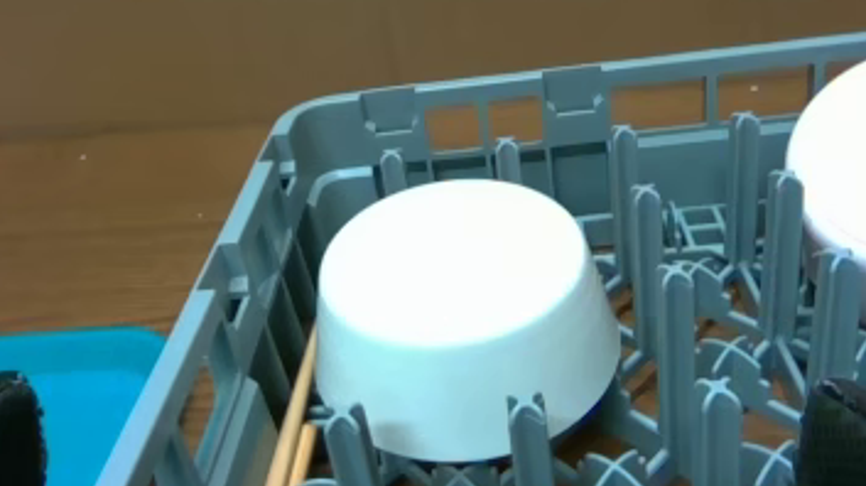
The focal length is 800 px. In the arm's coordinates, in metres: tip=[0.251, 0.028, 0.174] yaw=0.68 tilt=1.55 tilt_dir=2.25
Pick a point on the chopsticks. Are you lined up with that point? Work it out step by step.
Chopsticks: pixel (283, 462)
Going straight down, the gripper lands: below the image
Offset right in the image ≈ -0.075 m
Offset up in the image ≈ 0.141 m
Image right, in the arm's axes = (cos(yaw), sin(yaw)) = (cos(0.68), sin(0.68)) = (0.778, 0.629)
Image up, in the arm's axes = (-sin(yaw), cos(yaw)) = (-0.629, 0.778)
Move = offset right * image right + offset up * image up = -0.075 * (0.778, 0.629) + 0.141 * (-0.629, 0.778) = (-0.147, 0.063) m
Goal = tip + move = (0.251, 0.028) + (-0.147, 0.063) = (0.104, 0.091) m
Distance to move = sqrt((-0.147)^2 + 0.063^2) = 0.160 m
Lined up (within 0.02 m)? 0.160 >= 0.02, so no
